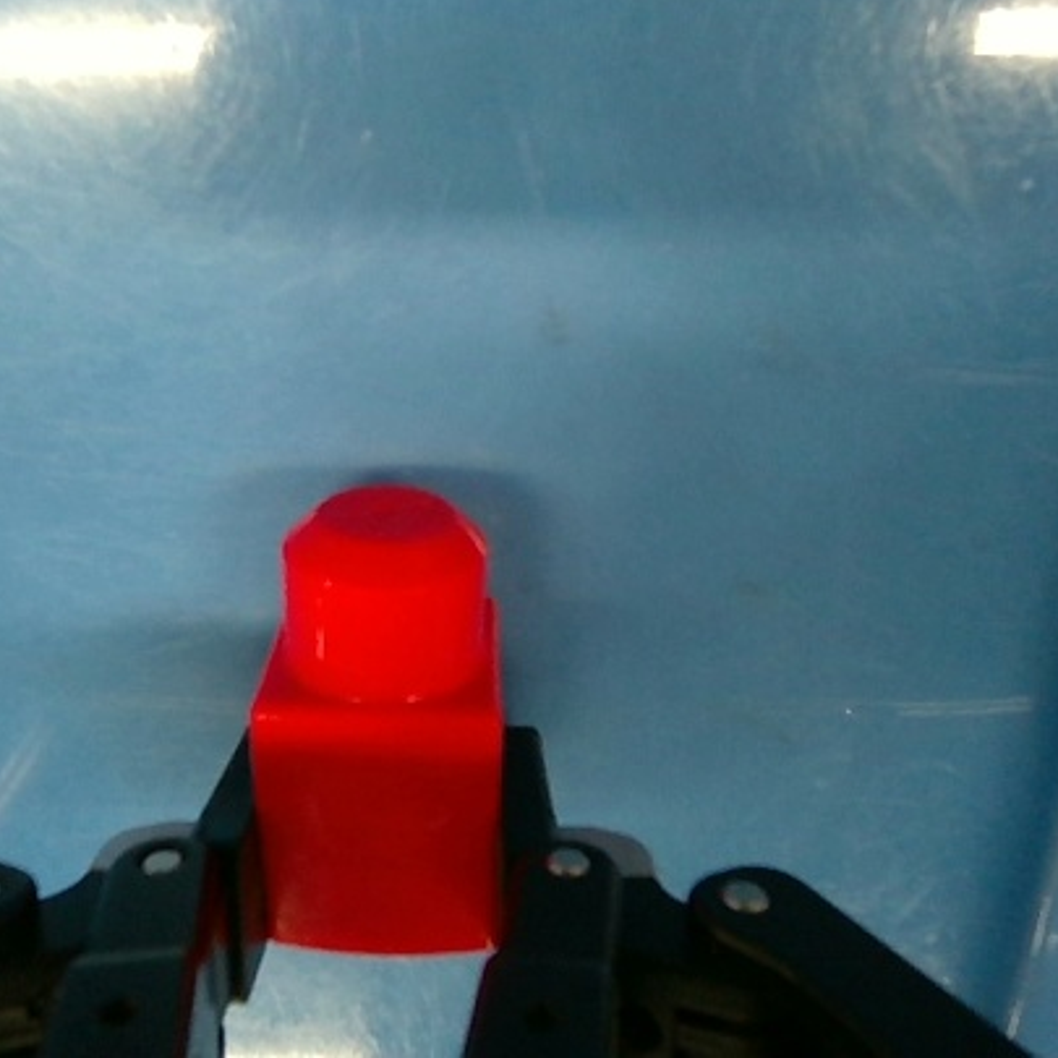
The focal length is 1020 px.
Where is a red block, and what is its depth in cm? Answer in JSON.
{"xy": [377, 706], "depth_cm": 12.6}
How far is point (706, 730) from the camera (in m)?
0.162
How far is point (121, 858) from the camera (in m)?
0.120
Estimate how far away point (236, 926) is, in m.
0.125
